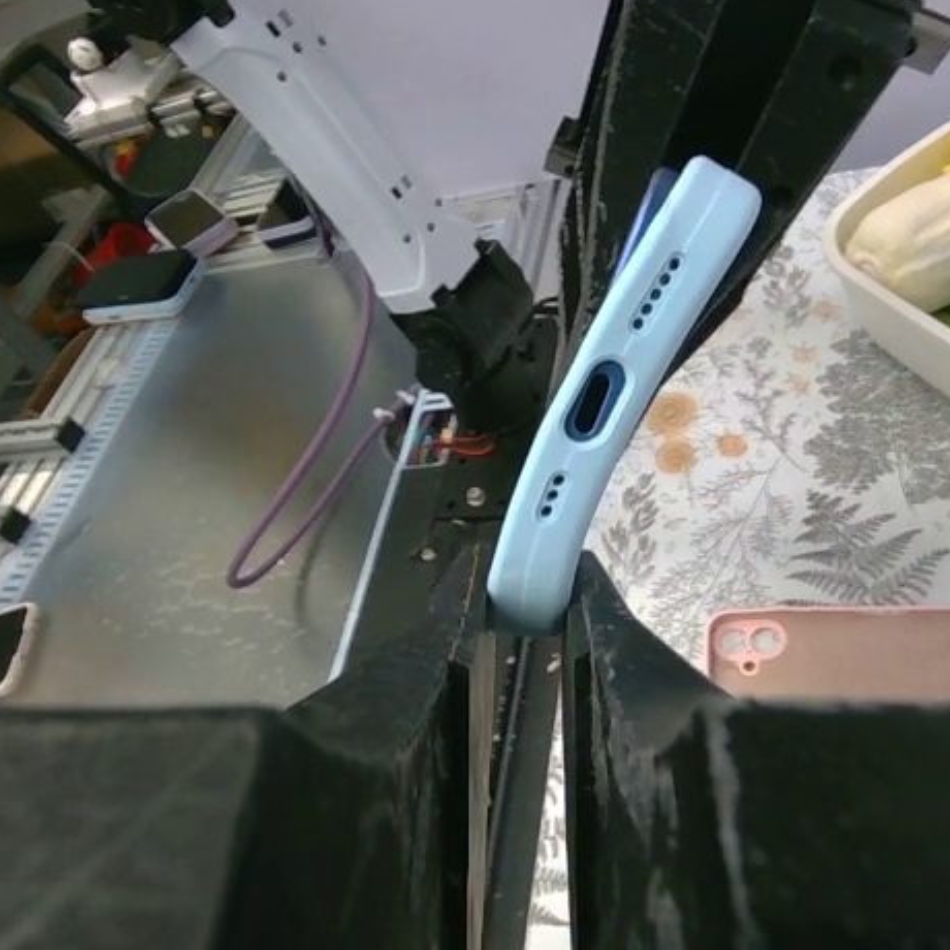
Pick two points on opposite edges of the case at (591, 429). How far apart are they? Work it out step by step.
Physical span ≈ 7.2 cm
Edge pixels: (499, 618), (721, 166)
Apparent span = √((721 − 499)² + (618 − 166)²) = 504 px
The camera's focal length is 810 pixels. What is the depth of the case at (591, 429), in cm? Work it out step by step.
Depth = focal length × physical span / apparent span = 810 × 7.2 / 504 = 11.6 cm
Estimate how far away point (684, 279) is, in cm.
11.2
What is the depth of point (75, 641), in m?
0.637
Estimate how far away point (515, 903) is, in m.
0.427
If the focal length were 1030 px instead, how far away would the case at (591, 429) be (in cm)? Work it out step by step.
Depth = focal length × physical span / apparent span = 1030 × 7.2 / 504 = 14.7 cm
